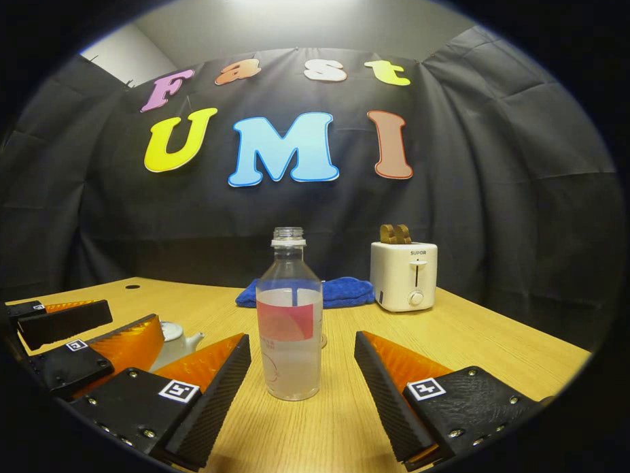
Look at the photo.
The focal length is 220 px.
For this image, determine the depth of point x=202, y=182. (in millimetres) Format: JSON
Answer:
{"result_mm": 684}
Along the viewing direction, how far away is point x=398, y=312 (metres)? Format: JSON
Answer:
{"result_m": 0.408}
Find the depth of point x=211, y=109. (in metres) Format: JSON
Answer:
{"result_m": 0.691}
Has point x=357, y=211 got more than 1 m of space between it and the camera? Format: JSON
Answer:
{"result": false}
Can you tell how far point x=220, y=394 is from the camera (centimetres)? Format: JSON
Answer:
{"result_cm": 6.9}
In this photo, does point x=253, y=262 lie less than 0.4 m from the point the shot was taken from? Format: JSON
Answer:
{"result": false}
